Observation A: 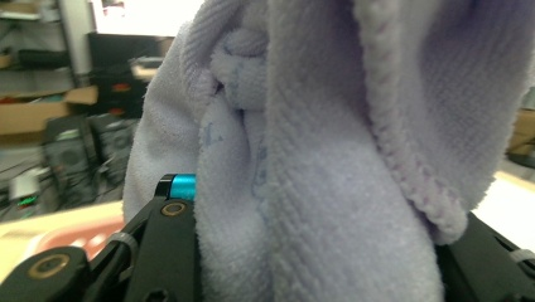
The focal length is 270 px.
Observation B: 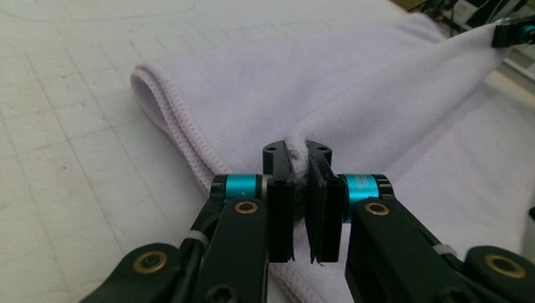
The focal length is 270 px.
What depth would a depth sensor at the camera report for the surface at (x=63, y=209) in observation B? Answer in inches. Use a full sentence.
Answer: The camera is 4.5 inches from the surface at (x=63, y=209) in observation B.
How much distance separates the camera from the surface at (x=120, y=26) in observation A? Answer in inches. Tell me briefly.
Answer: Roughly 79.4 inches from the viewpoint.
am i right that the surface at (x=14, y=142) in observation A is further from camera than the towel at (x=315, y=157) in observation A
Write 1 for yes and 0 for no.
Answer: 1
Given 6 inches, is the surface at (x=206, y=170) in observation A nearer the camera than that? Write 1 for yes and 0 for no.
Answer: 1
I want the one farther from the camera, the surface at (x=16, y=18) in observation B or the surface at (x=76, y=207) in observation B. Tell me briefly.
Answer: The surface at (x=16, y=18) in observation B.
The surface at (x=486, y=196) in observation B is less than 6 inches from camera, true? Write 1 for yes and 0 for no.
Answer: 0
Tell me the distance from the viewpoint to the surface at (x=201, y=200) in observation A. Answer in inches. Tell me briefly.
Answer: Roughly 2.7 inches from the viewpoint.
